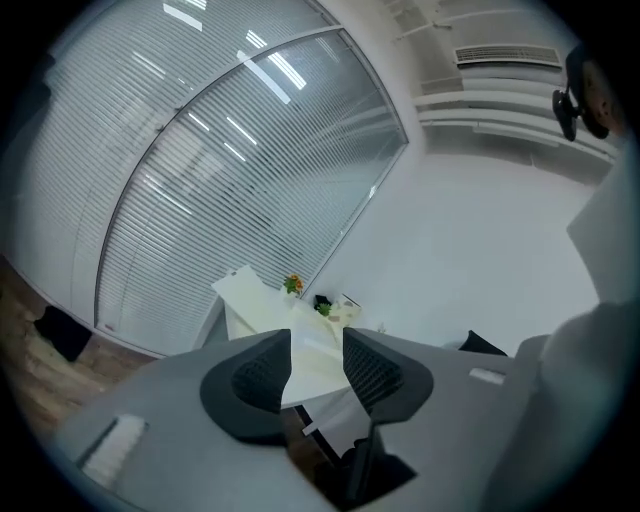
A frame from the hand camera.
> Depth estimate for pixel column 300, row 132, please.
Around 618mm.
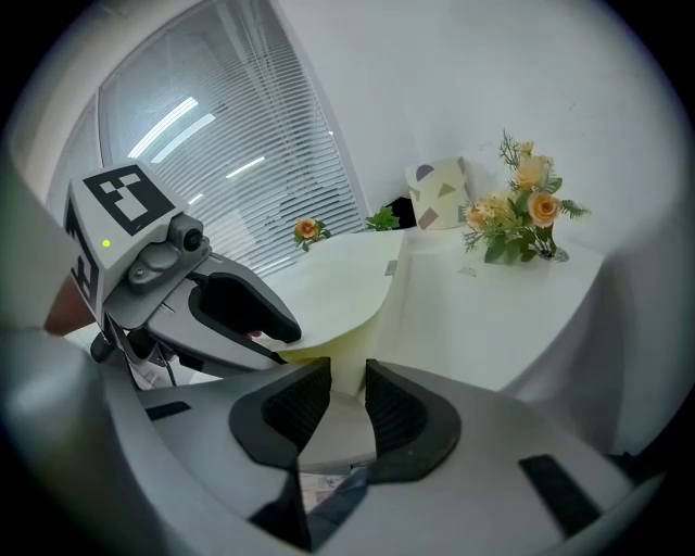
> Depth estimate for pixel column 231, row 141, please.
Around 424mm.
